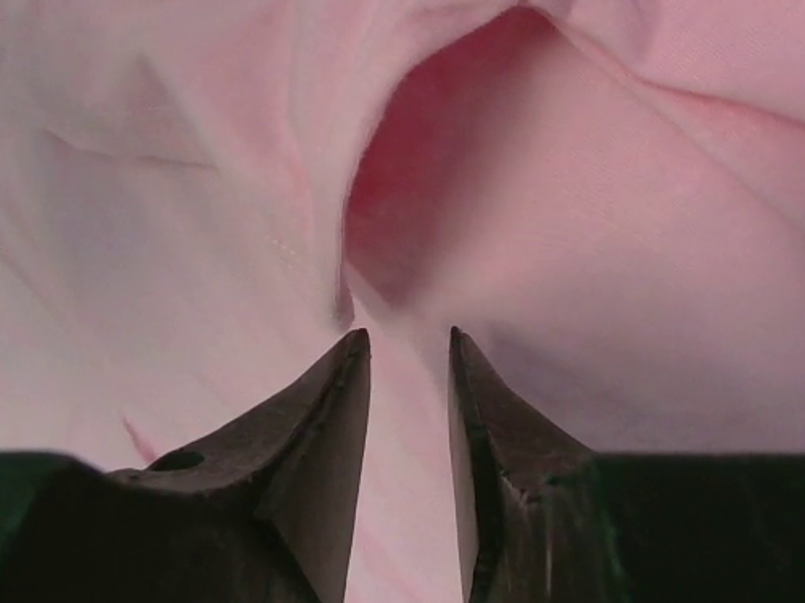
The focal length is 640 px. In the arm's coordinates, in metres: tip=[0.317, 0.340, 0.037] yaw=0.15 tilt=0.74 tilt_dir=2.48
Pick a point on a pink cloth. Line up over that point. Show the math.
Pink cloth: at (633, 113)
Where the gripper would land: (447, 317)
Offset right in the picture ≈ 0.042 m
Offset up in the picture ≈ 0.054 m
Picture right, in the arm's axes = (cos(yaw), sin(yaw)) = (cos(0.15), sin(0.15)) = (0.989, 0.149)
Picture up, in the arm's axes = (-sin(yaw), cos(yaw)) = (-0.149, 0.989)
Move = offset right · picture right + offset up · picture up = 0.042 · (0.989, 0.149) + 0.054 · (-0.149, 0.989) = (0.033, 0.060) m
New position = tip + move = (0.317, 0.340) + (0.033, 0.060) = (0.350, 0.400) m
Length of the move = √(0.033² + 0.060²) = 0.068 m
Lined up already (within 0.02 m)? 0.068 ≥ 0.02, so no
